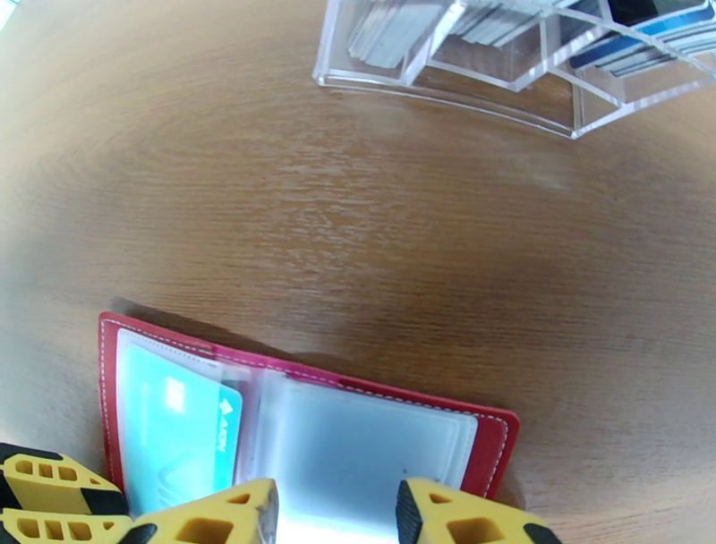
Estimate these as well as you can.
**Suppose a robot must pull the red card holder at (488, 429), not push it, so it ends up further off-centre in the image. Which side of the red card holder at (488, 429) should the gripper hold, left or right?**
right

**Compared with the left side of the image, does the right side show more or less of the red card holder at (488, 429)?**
more

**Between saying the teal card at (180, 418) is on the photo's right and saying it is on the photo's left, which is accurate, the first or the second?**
the second

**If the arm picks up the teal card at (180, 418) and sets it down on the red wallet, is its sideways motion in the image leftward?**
no

